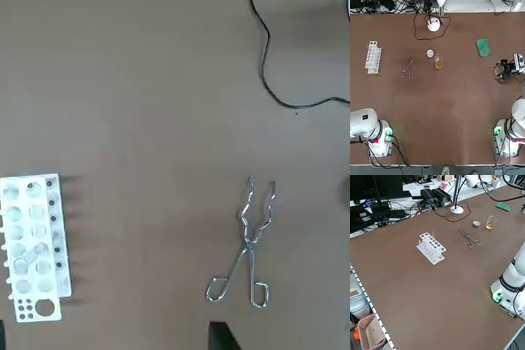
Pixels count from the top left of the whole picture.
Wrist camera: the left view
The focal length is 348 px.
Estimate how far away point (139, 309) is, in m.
0.633
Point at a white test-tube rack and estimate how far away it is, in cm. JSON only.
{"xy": [33, 249], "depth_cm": 51.8}
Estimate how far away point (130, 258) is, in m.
0.616
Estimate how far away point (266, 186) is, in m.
0.589
